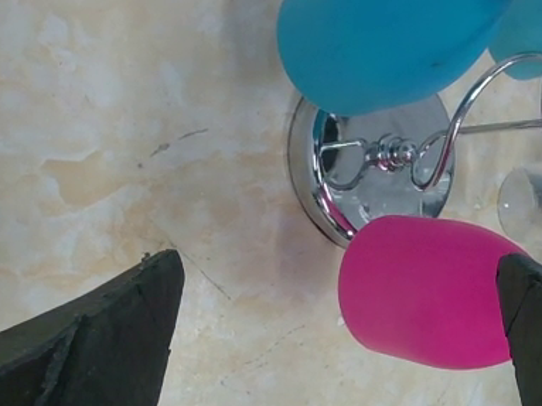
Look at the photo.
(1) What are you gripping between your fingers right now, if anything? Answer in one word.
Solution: Nothing
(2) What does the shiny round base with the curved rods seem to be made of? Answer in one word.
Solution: Metal
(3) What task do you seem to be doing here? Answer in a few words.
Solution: Handling colorful cups around a rack
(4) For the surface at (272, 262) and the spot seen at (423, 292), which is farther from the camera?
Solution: The surface at (272, 262).
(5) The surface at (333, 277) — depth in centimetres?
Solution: 39.3cm.
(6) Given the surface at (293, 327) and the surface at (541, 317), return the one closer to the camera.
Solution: The surface at (541, 317).
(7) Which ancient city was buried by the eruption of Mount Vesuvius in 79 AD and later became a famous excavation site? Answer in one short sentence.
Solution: Pompeii was buried by the eruption.
